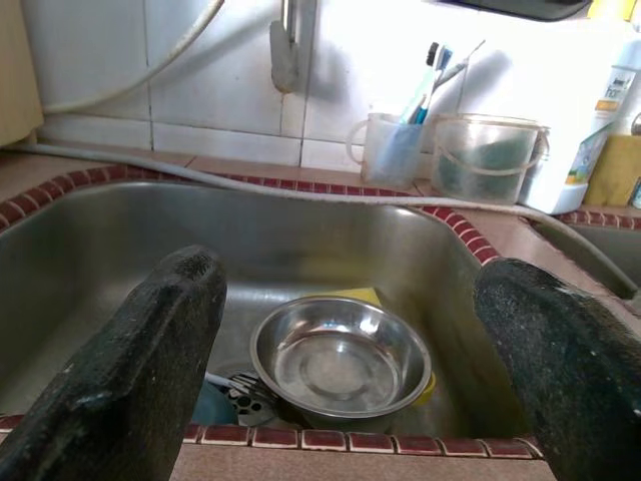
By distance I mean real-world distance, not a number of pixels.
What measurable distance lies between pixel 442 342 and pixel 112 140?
458mm

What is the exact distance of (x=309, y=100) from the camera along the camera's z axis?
503 mm

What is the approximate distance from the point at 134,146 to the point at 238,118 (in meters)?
0.138

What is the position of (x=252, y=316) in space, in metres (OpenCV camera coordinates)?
(-0.082, 0.093, 0.486)

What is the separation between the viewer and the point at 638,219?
0.510 meters

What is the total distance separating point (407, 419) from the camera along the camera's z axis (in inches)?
13.96

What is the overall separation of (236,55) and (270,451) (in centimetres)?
44.4

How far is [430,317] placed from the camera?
1.430 ft

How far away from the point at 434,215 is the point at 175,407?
41.2 cm

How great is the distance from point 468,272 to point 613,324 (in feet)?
1.046

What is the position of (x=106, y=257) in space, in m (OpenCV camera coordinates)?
(-0.232, 0.020, 0.435)

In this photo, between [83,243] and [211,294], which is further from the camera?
[83,243]

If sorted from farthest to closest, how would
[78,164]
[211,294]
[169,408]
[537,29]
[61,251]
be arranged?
[537,29] > [78,164] > [61,251] > [211,294] > [169,408]

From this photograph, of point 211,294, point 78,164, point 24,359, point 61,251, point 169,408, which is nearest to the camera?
point 169,408

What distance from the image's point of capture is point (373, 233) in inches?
18.85

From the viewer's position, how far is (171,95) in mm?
491

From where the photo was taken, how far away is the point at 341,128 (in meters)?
0.520

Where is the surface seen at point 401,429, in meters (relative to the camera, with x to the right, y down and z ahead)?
(0.069, 0.165, 0.347)

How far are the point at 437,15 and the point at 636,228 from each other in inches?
14.17

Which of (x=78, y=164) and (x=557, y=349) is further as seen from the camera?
(x=78, y=164)

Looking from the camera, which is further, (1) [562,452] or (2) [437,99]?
(2) [437,99]

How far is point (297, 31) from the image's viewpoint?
0.470 meters

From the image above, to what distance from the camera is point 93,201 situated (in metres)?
0.412
